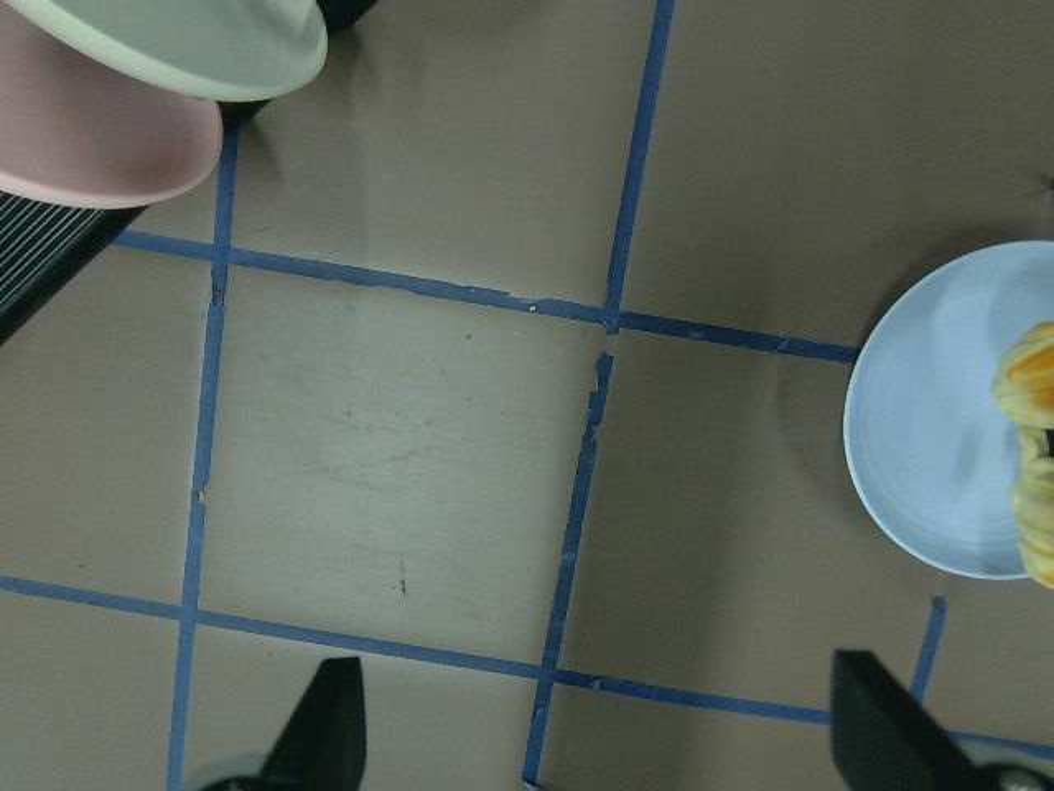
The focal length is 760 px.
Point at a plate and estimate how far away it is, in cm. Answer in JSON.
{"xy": [931, 444], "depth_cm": 47.1}
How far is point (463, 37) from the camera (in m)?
0.445
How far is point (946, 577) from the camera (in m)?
0.490
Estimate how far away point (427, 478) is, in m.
0.490
